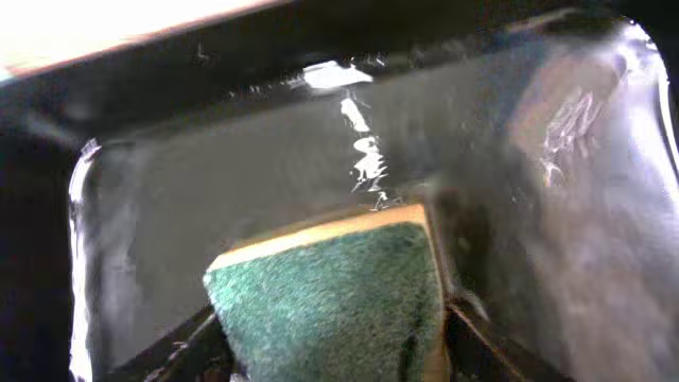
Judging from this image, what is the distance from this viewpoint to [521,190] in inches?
3.83

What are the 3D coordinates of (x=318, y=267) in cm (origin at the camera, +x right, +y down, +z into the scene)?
(-0.4, 1.8, 7.9)

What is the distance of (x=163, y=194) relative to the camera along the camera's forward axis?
114 millimetres

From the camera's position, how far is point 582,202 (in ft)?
0.309

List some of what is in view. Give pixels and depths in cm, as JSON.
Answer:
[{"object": "green sponge", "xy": [330, 287], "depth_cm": 7.9}]

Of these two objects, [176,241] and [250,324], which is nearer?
[250,324]

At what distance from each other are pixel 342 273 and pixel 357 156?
0.040 m

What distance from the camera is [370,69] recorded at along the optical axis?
0.108 metres

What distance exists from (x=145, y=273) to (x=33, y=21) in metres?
0.110

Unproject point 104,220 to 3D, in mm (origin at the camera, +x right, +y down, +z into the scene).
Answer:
(-79, 10, 116)

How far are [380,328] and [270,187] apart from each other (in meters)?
0.054

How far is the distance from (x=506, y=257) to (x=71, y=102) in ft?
0.425

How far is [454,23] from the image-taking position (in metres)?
0.104

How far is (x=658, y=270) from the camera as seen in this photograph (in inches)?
3.54

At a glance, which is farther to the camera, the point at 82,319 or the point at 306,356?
the point at 82,319

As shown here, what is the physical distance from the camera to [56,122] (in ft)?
0.322

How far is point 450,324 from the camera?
0.084 m
